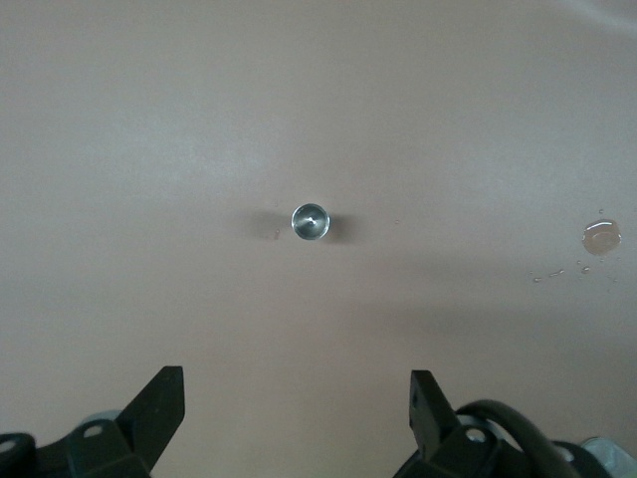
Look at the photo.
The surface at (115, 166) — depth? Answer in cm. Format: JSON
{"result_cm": 59.6}
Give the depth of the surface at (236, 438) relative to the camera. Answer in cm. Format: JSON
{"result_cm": 64.6}
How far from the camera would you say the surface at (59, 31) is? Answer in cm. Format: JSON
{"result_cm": 57.3}
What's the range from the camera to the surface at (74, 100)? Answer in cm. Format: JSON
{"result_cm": 58.4}
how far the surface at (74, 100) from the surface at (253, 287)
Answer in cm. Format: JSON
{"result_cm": 39.6}
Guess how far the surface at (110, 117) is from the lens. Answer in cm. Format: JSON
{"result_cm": 58.7}
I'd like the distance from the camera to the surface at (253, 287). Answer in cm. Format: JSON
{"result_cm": 61.8}
